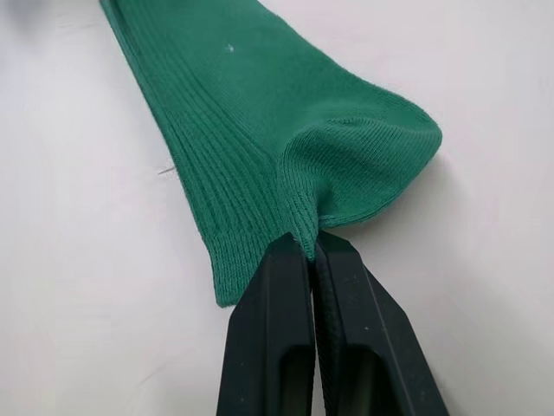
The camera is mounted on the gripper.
distant one of pixel column 377, row 131, pixel column 224, row 33: pixel column 224, row 33
pixel column 64, row 36 or pixel column 357, row 100 farther away: pixel column 64, row 36
pixel column 334, row 63 depth from viewpoint (millimeters): 147
